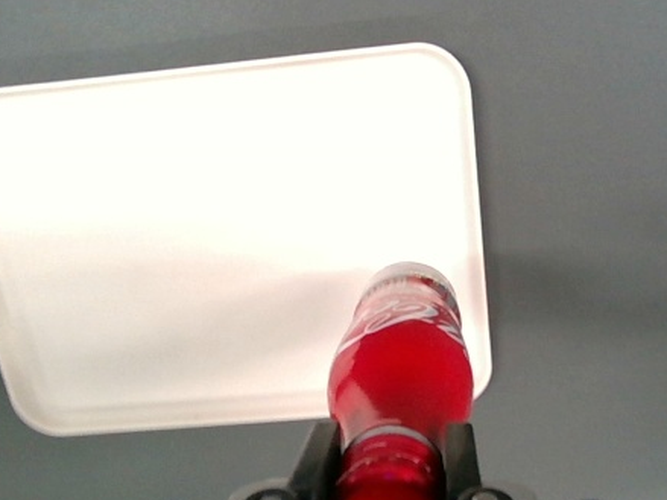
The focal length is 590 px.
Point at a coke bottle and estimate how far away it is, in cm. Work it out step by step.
Location: (401, 376)
Opposite edges: (331, 418), (467, 418)
Apparent span = 467 - 331 = 136 px
Actual span ~ 4.3 cm
Depth = focal length * actual span / apparent span = 590 * 4.3 / 136 = 18.7 cm
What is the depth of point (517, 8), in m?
0.38
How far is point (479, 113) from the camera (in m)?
0.40
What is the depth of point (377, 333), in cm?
20.2
